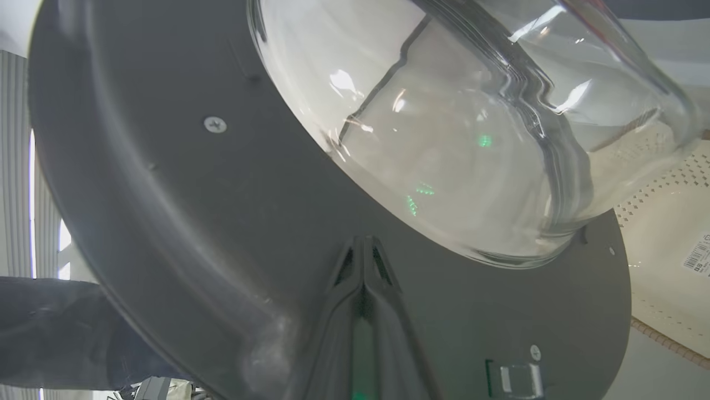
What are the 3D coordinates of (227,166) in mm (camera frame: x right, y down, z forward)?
(-50, -14, 108)

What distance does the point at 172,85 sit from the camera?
0.362ft

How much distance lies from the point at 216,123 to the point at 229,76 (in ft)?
0.090

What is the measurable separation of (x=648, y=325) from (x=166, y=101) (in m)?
0.595

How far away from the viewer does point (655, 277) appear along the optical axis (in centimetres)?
37.5

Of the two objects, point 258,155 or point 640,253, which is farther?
point 640,253

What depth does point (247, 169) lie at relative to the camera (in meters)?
0.110

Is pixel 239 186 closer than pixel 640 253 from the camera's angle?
Yes

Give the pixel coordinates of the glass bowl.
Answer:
[471, 139]

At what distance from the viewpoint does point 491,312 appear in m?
0.135

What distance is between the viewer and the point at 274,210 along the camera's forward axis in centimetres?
10.8

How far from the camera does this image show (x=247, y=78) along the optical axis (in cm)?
12.8

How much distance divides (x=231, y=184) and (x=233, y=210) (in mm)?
10

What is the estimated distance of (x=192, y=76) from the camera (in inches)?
4.54

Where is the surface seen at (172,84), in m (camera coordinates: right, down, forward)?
(-0.075, -0.049, 0.111)

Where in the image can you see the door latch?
[518,378]

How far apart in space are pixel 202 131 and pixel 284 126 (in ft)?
0.113

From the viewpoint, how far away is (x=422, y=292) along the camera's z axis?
125 mm
